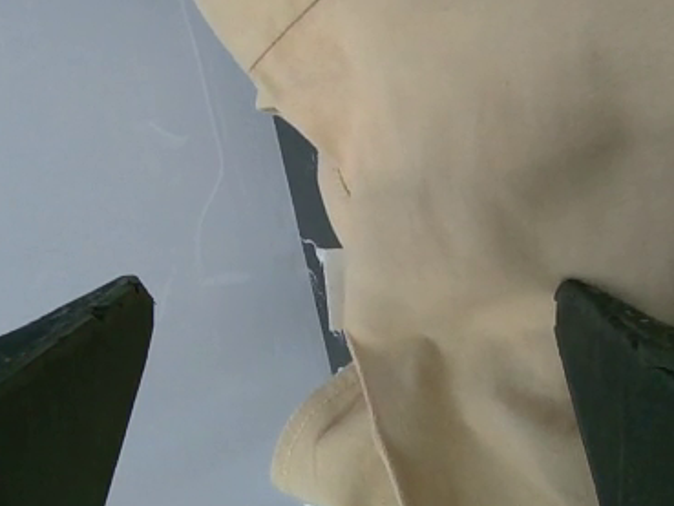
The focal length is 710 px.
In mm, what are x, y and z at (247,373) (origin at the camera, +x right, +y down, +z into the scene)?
(-42, 57, 345)

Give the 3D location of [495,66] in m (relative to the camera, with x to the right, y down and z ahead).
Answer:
(0.029, -0.035, 0.129)

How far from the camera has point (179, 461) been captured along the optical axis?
340mm

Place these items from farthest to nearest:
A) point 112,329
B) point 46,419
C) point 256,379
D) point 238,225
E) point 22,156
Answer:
point 256,379 > point 238,225 > point 22,156 > point 112,329 > point 46,419

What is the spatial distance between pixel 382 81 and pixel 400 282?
4.9 centimetres

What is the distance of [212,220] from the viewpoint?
0.320 meters

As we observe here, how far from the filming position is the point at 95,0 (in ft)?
0.917

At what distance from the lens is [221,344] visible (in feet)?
1.102

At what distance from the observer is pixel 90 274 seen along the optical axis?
303 mm

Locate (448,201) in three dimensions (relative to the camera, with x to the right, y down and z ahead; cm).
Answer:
(2.4, -1.1, 15.4)

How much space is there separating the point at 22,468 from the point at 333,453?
11.3cm

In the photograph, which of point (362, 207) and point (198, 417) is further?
point (198, 417)

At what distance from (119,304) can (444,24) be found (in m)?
0.082

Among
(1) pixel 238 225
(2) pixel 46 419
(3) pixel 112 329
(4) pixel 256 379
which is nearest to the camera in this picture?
(2) pixel 46 419

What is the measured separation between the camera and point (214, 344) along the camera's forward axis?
334 mm

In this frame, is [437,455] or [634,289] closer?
[634,289]

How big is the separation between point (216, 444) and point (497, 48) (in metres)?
0.268

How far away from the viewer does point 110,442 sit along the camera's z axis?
0.132m

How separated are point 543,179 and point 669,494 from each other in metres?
0.056

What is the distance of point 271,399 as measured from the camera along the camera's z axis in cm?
35.3

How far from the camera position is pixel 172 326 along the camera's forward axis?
1.062ft

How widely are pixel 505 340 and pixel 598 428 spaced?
34 mm

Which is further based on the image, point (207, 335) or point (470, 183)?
point (207, 335)
